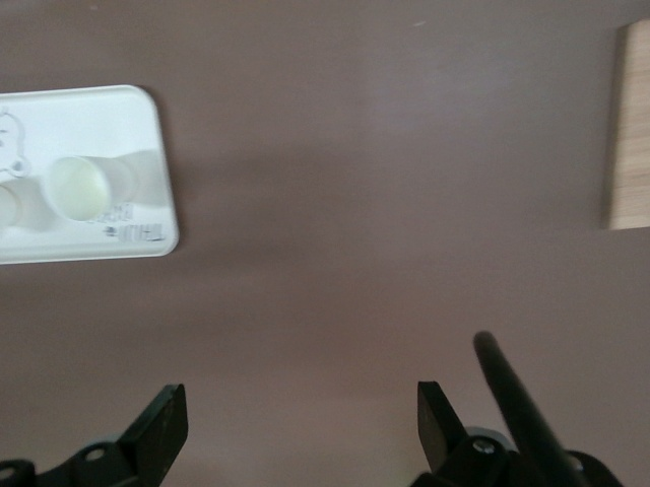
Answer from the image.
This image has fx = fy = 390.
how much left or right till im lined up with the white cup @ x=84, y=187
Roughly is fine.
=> Close to 27 cm left.
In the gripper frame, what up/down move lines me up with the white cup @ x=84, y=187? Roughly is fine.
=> Move 9 cm up.
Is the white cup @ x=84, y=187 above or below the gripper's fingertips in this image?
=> In the image, the white cup @ x=84, y=187 is above the gripper's fingertips.
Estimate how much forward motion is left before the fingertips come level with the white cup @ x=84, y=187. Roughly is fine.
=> Still 31 cm.
